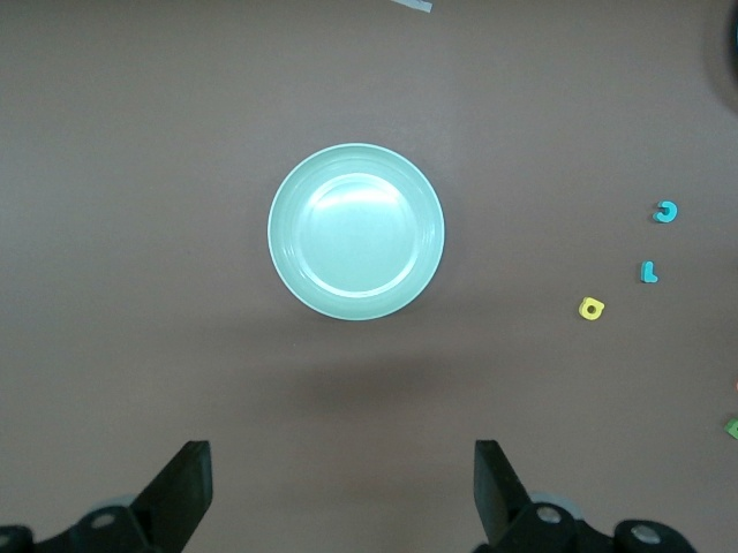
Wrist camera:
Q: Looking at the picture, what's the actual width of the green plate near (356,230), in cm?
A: 19.8 centimetres
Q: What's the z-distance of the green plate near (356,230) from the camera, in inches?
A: 20.5 inches
